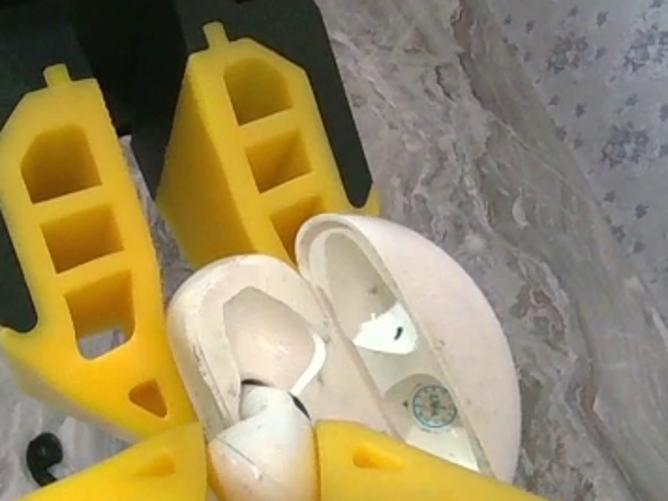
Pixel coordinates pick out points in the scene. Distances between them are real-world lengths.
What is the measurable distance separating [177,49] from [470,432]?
0.251 feet

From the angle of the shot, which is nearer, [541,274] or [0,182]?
[0,182]

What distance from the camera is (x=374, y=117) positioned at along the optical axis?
57.5cm

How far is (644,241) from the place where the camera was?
66.2cm

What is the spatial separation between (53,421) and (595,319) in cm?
40.5

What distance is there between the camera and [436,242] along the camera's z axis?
531 millimetres

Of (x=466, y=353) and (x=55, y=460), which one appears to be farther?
(x=55, y=460)

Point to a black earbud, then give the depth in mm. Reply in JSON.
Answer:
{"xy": [42, 458], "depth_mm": 315}

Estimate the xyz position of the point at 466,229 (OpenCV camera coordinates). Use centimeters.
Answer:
(9.7, -1.6, 55.5)

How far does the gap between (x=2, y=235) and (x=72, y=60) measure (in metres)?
0.030

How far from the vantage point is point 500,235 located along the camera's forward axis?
57.2cm

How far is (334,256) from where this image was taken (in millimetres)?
109

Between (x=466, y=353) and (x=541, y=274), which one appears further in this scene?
(x=541, y=274)

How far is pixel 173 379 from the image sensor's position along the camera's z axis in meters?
0.109

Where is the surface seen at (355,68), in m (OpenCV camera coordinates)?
(0.017, -0.150, 0.599)

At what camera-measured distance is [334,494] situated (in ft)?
0.247

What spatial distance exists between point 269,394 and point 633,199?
0.638 meters

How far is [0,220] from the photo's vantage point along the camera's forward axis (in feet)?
0.332
